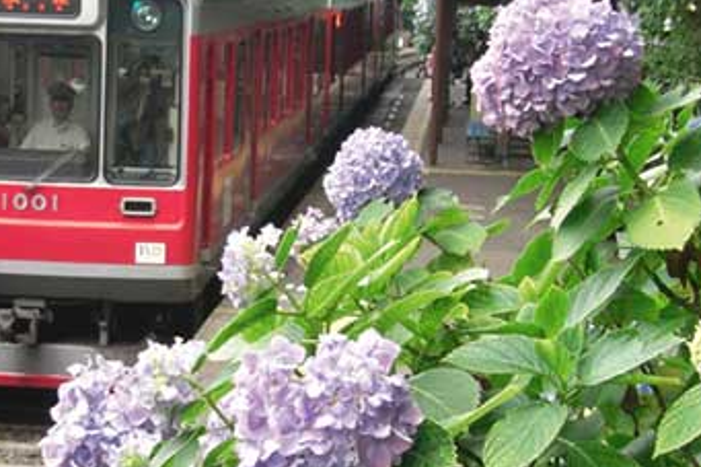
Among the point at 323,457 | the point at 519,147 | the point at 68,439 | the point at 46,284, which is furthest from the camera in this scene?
the point at 519,147

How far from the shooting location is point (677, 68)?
14227mm

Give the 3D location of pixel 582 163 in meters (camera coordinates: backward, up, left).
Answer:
(-2.44, 0.08, -0.28)

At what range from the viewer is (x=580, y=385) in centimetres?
211

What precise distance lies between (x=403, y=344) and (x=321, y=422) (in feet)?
1.77

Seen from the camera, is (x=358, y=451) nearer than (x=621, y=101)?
Yes

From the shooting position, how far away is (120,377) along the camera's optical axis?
7.88 feet

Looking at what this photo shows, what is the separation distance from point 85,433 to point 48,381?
9.55m

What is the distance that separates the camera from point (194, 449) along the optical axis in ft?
7.40

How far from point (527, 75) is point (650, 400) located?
50 centimetres

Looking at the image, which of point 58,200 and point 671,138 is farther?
point 58,200

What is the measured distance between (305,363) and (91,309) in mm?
10397

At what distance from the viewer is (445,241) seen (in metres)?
2.87

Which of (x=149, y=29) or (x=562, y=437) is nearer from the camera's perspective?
(x=562, y=437)

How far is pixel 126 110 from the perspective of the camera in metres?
11.8

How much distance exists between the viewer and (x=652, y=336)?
2205 millimetres

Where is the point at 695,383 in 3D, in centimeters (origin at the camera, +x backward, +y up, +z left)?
(-242, -18, -42)

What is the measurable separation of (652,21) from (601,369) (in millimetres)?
12817

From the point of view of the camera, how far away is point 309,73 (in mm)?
19484

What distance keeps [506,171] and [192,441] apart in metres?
18.7

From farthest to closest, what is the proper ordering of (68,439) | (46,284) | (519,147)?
(519,147) > (46,284) > (68,439)

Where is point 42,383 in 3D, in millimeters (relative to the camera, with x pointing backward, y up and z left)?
(-11782, -891, 1833)

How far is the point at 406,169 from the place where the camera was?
3.32m
